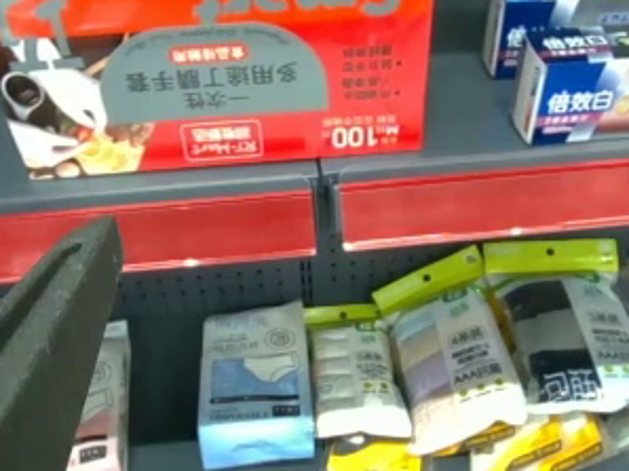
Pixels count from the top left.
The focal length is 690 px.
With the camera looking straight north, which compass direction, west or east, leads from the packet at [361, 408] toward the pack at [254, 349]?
West

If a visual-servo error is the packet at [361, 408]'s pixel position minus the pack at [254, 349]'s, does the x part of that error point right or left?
Right

